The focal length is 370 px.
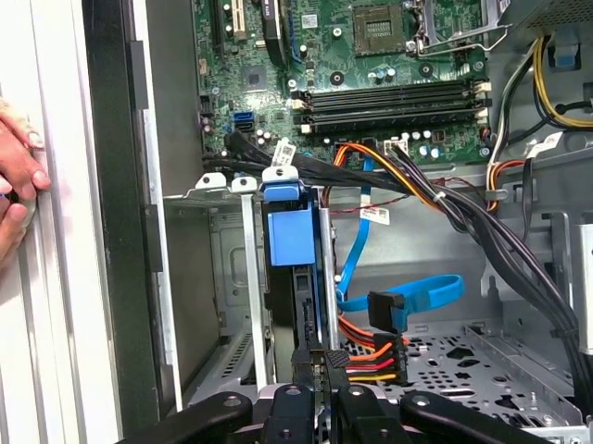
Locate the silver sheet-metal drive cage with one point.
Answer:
(246, 278)

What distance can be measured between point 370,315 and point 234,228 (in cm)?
16.1

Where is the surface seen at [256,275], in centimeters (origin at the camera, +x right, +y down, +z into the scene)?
(-1.9, 2.4, 18.3)

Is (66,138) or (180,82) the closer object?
(180,82)

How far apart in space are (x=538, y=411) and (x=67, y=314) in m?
0.386

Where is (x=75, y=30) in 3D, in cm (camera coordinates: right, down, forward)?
(-20.8, -18.7, 34.6)

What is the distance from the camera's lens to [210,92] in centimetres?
31.9

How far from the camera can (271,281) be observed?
7.24 inches

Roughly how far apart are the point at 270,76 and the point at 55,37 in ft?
0.707

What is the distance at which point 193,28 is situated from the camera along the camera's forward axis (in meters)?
0.320

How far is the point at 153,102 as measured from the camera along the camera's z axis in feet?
0.561

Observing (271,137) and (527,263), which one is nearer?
(527,263)

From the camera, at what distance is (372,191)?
10.82 inches

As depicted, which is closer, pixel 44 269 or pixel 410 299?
pixel 410 299

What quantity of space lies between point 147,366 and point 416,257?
24.4cm

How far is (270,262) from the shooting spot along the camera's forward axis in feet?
0.599

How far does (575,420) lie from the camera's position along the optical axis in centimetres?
17.9

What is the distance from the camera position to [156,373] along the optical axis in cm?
16.9
